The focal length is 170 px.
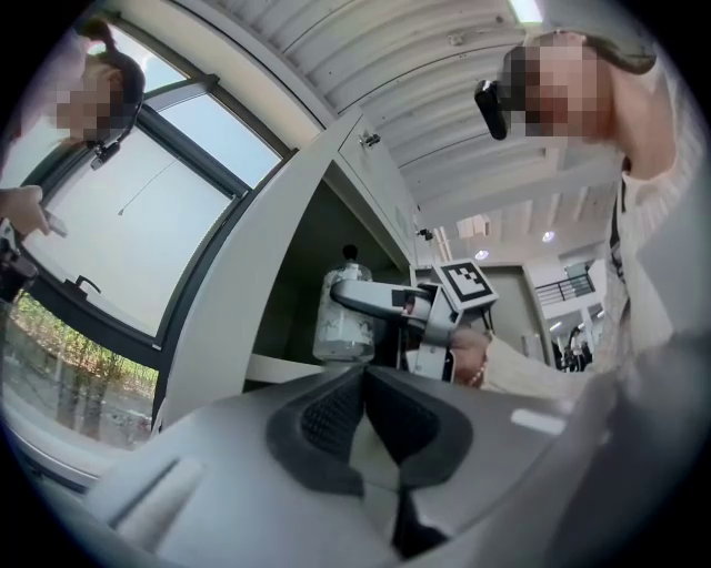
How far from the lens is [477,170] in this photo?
1.162 m

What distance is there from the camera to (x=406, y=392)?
0.071 metres

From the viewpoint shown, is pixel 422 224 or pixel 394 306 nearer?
pixel 394 306

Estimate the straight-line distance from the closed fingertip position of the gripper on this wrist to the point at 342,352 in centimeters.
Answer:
6.4

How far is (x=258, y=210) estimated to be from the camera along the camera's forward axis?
0.085 metres

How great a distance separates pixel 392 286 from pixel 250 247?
0.446ft

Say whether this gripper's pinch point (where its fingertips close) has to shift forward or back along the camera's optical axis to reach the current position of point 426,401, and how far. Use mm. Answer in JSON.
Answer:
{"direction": "back", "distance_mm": 49}

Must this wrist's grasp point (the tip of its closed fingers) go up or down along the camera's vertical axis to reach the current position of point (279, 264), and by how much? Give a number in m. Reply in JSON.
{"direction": "up", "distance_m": 0.065}

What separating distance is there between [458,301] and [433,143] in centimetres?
162.0

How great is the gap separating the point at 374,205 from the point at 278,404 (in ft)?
0.850

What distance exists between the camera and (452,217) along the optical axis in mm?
1540

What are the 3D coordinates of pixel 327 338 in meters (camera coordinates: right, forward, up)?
(-0.031, 0.166, -0.057)

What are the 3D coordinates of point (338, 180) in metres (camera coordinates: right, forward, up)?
(-0.024, 0.191, 0.131)

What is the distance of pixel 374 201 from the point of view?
0.247 meters

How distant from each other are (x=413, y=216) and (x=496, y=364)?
476 mm

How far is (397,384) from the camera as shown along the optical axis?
8.0 centimetres

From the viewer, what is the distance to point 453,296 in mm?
160

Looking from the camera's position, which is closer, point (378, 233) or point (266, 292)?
point (266, 292)

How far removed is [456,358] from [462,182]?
5.882 ft

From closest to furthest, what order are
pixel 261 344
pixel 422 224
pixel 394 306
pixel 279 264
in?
pixel 279 264 → pixel 394 306 → pixel 261 344 → pixel 422 224

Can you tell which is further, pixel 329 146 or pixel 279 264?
pixel 329 146

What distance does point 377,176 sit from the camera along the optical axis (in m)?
0.291

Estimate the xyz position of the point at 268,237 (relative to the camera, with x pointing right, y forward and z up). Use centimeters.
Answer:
(-5.1, 8.8, 2.6)

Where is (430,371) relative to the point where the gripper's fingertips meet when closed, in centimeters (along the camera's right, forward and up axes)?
(6.4, 3.6, -3.2)

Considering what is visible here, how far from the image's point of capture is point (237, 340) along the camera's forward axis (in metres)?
0.064

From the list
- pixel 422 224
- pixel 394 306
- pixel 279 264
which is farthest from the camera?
pixel 422 224

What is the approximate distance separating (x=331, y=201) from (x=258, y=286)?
0.189 m
